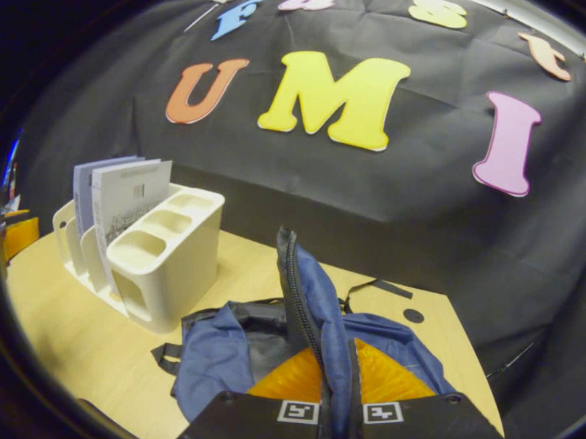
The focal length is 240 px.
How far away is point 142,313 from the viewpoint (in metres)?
0.294

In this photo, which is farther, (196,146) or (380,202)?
(196,146)

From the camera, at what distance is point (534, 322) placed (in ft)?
1.226

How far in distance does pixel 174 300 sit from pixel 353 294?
15.49 inches

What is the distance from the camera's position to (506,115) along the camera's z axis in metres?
0.350

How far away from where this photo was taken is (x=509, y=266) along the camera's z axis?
0.427 meters

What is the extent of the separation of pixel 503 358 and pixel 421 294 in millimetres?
484

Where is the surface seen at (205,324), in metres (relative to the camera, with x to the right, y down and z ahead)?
(-0.141, 0.171, 0.313)

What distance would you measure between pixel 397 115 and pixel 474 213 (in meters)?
0.327

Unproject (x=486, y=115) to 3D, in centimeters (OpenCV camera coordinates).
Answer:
(43.8, -32.0, 38.5)

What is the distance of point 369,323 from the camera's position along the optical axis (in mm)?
335

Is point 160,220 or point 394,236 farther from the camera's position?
point 394,236

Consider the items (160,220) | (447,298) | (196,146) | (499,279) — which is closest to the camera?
(160,220)

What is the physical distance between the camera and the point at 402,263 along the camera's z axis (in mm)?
559

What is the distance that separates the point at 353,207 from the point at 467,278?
1.255 ft

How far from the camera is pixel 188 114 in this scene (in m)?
0.698

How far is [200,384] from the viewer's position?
0.663 ft

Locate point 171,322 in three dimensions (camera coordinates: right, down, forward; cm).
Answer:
(-20.2, 16.9, 30.6)

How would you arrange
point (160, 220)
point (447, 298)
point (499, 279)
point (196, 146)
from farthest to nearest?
point (196, 146) → point (447, 298) → point (499, 279) → point (160, 220)

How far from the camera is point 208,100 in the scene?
666 millimetres

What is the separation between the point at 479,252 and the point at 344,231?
0.363 m

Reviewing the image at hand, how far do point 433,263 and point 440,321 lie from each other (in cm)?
17.3

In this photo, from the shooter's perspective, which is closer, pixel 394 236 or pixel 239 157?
pixel 394 236
